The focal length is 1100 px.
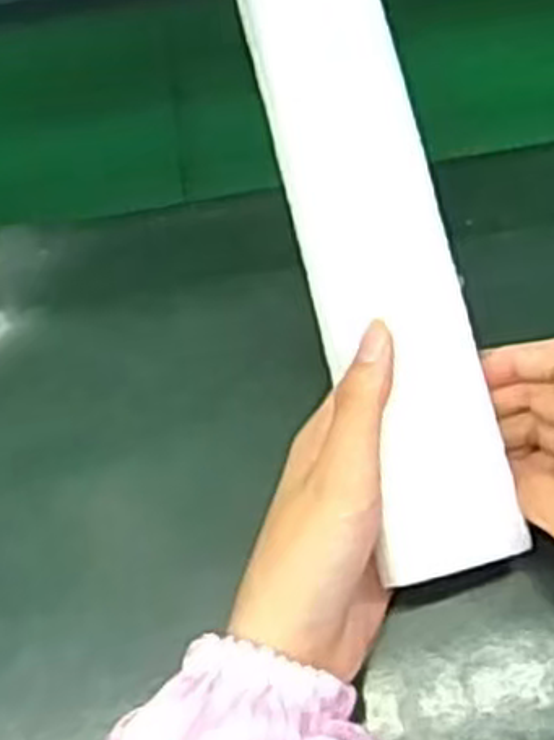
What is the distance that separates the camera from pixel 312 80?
0.418m

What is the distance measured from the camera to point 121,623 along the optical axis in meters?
0.443

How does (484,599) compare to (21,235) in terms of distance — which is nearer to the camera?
(484,599)

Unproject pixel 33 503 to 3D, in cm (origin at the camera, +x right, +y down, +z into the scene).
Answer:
(-9.8, 5.3, 46.6)

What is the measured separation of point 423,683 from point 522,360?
0.412ft

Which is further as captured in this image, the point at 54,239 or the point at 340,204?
the point at 54,239

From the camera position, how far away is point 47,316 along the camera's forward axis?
491mm

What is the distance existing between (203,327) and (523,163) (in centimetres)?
16.1

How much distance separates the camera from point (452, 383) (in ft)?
1.326

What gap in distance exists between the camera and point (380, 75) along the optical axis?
0.418 meters

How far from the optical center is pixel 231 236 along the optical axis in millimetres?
488

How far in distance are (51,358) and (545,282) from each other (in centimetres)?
21.5

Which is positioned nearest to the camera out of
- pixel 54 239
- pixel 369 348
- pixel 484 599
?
pixel 369 348

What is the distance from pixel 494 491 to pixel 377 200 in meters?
0.116

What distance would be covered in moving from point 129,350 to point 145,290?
0.092 feet

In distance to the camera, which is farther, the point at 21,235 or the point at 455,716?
the point at 21,235

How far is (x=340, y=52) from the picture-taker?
41.9 cm

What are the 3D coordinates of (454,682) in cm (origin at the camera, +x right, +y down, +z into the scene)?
(6.6, 11.5, 42.3)

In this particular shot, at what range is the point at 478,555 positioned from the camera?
39.4cm

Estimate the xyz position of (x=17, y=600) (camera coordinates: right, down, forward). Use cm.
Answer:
(-10.1, 8.9, 45.4)

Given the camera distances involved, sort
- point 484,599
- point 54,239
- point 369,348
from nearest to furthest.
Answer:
point 369,348 → point 484,599 → point 54,239

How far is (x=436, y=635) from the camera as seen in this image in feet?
1.404

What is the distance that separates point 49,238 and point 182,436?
0.115m
